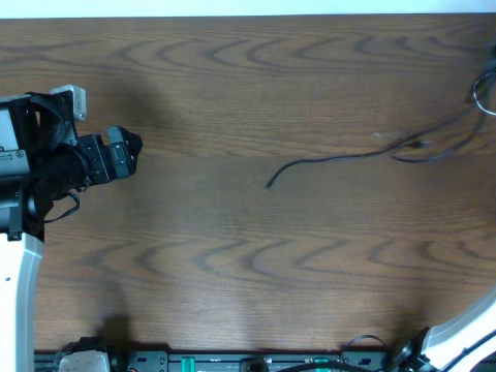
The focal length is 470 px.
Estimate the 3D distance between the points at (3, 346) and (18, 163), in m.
0.18
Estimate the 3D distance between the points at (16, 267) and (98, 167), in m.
0.20
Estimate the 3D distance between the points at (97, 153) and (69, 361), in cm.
29.8
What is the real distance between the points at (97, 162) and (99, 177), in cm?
1.9
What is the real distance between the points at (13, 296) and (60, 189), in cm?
16.8
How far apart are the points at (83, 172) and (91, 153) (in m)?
0.03
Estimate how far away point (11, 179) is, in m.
0.46
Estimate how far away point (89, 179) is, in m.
0.61
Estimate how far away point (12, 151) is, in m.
0.49
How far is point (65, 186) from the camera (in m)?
0.57
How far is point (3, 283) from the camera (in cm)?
42.4
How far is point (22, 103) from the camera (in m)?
0.50
